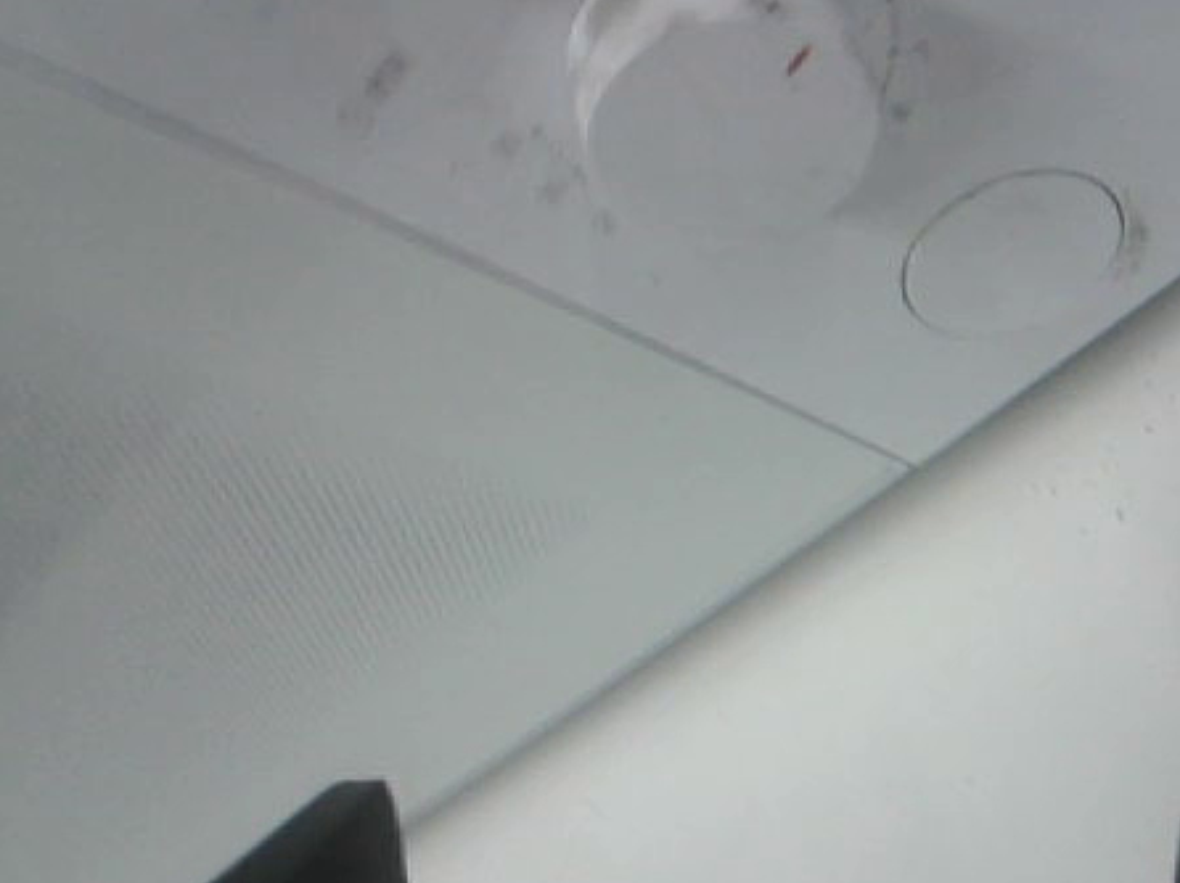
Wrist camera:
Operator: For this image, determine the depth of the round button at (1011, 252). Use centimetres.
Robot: approximately 20.8 centimetres
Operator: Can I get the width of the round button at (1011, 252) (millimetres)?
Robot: approximately 36 millimetres
